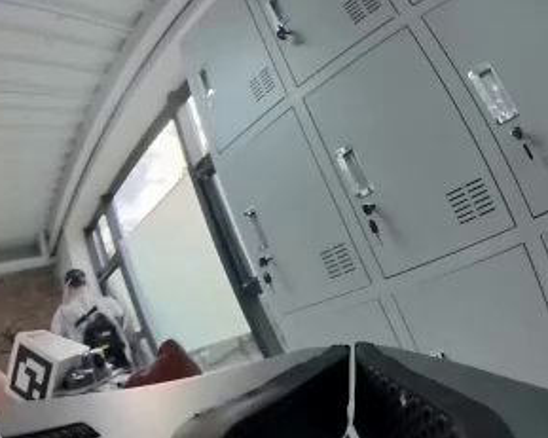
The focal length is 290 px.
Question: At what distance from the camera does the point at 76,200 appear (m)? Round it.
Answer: Close to 2.67 metres.

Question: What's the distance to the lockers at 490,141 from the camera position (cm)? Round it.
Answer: Around 34 centimetres.

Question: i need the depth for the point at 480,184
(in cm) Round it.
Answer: Close to 36 centimetres.

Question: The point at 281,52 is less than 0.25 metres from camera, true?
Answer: No.

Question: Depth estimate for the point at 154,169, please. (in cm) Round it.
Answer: I'd estimate 214 centimetres.

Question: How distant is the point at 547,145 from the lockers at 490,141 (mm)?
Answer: It's about 86 millimetres.

